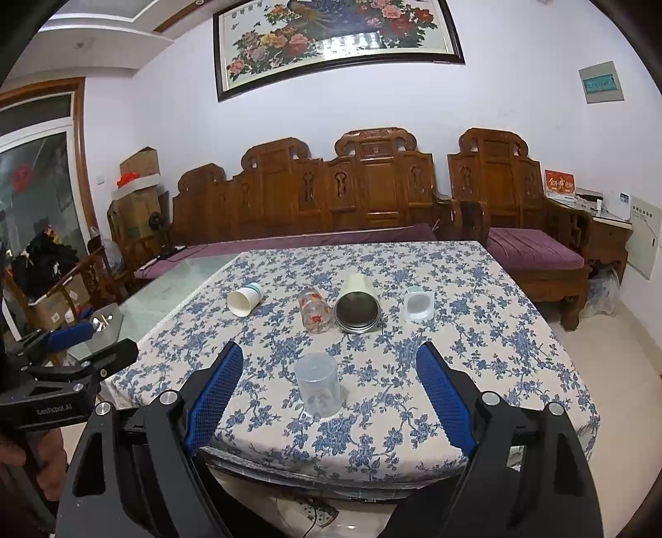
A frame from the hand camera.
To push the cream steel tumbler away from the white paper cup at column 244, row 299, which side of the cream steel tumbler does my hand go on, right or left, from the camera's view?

Left

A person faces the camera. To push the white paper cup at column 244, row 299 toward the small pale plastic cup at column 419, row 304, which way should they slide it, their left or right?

Left

